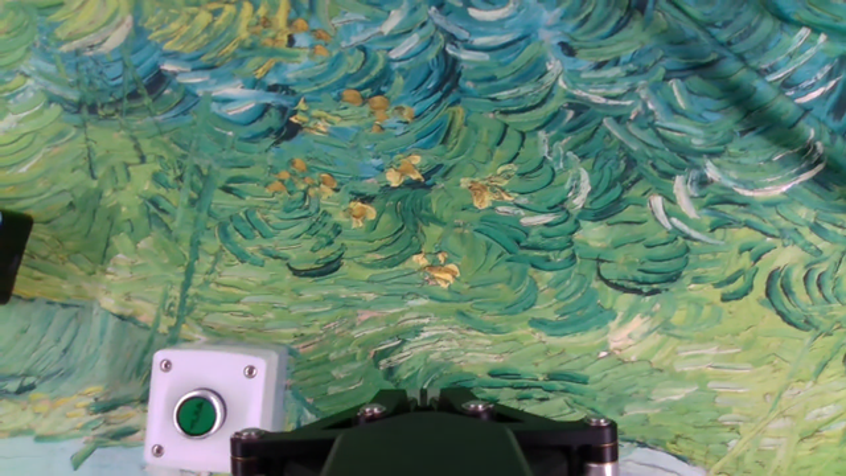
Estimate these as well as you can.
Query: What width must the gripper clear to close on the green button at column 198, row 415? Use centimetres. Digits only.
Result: 2.3
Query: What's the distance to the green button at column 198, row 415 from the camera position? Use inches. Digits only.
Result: 14.3
